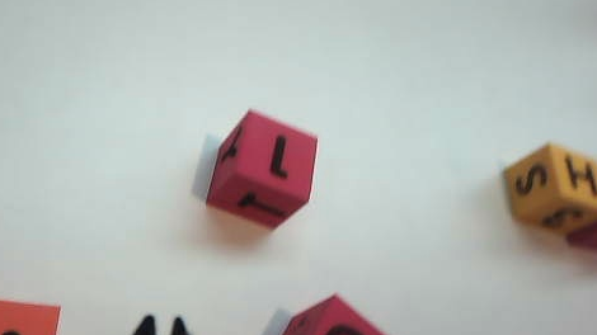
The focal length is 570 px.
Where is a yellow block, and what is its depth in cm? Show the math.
Pixel: (555, 187)
Endpoints: (539, 150), (573, 230)
Size in pixels = sqrt((573 - 539)^2 + (230 - 150)^2) = 87 px
Physical size: about 6.9 cm
Depth = focal length * physical size / size in pixels = 570 * 6.9 / 87 = 45.2 cm
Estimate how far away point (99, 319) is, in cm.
31.4
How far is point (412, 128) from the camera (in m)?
0.49
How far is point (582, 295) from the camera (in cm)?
45.1
